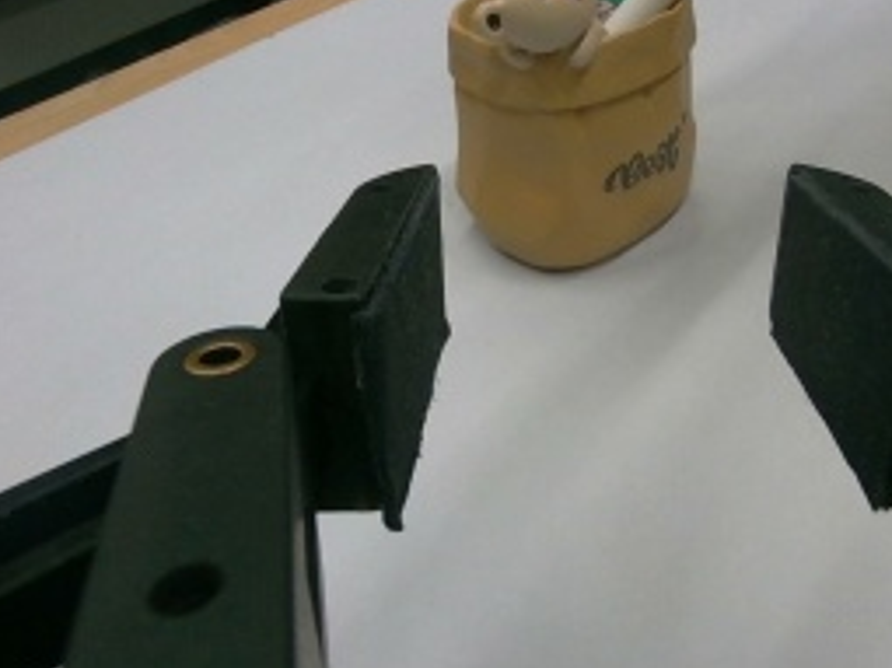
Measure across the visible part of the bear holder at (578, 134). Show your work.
Actual size ~ 7.8 cm
Edges: (459, 125), (694, 125)
Apparent size = 694 - 459 = 235 px
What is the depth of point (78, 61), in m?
1.654
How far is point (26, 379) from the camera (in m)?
0.247
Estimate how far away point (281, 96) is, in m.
0.382
